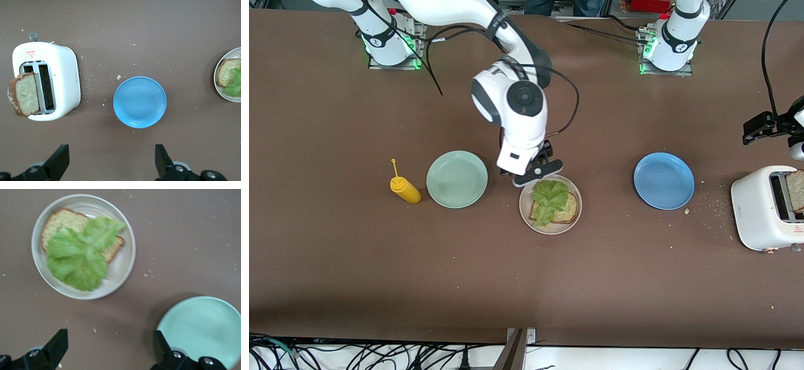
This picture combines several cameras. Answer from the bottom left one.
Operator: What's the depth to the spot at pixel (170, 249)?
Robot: Looks like 30.9 cm.
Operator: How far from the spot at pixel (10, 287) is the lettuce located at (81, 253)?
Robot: Roughly 18.4 cm in a straight line.
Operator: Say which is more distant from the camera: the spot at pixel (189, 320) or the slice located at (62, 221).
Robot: My answer is the spot at pixel (189, 320).
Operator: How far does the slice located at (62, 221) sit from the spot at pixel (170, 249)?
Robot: roughly 22.5 cm
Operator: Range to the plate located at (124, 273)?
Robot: Approximately 29.8 cm.
